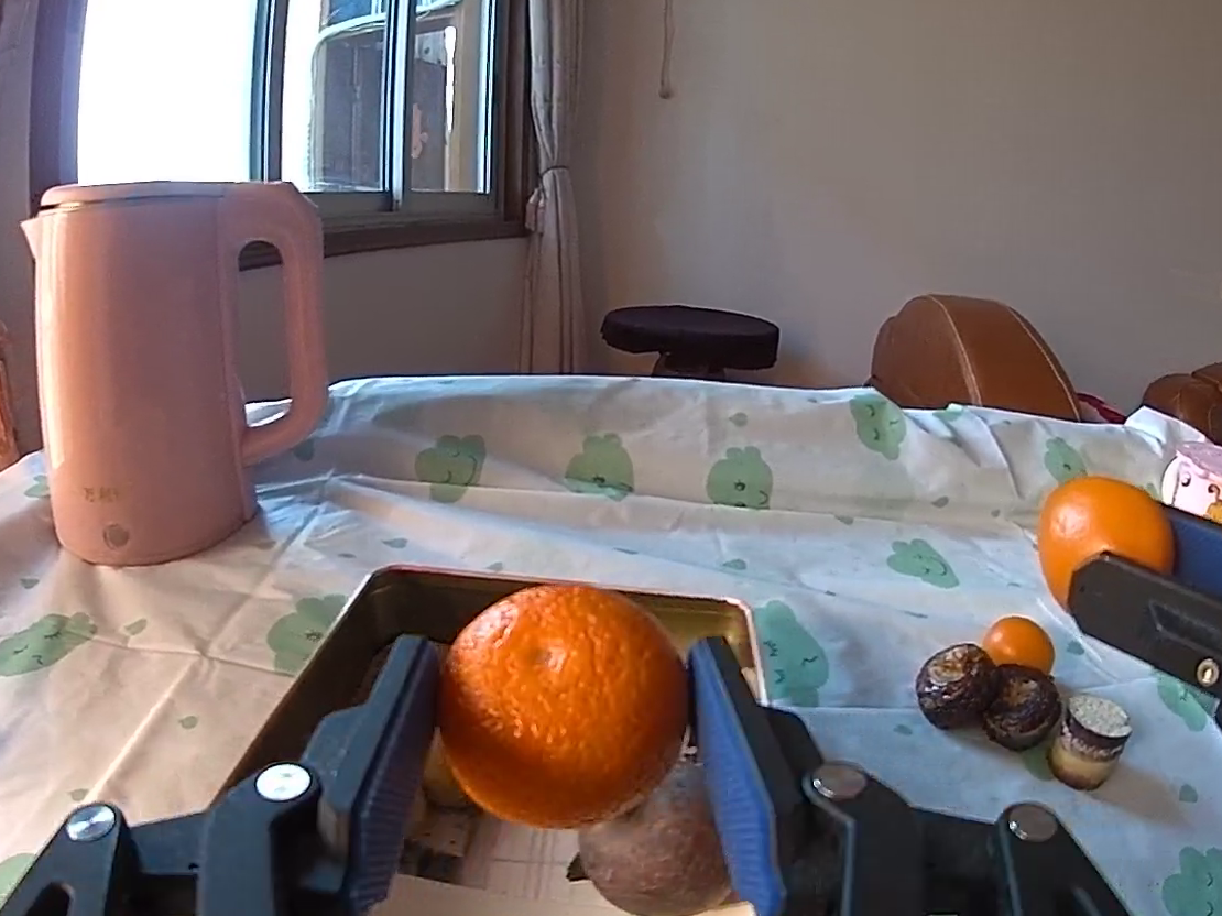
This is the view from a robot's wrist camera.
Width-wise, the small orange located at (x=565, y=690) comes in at 4.2 cm.
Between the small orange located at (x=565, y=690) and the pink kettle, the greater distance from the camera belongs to the pink kettle.
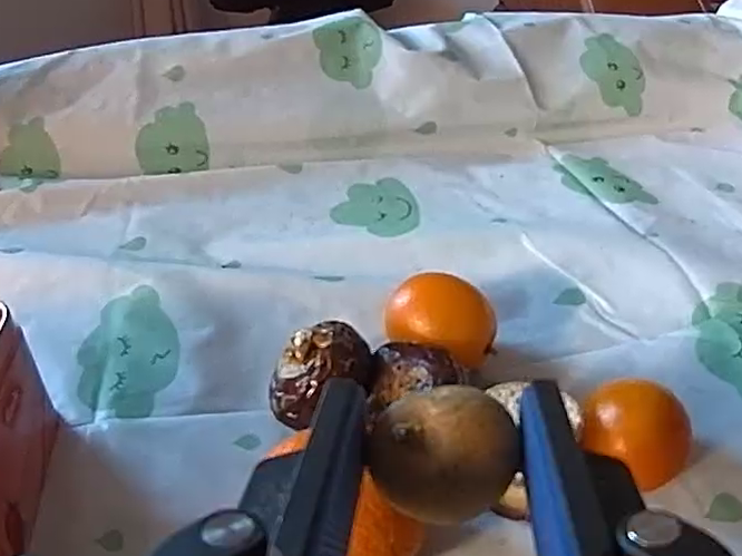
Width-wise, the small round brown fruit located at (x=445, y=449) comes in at 2.5 cm.
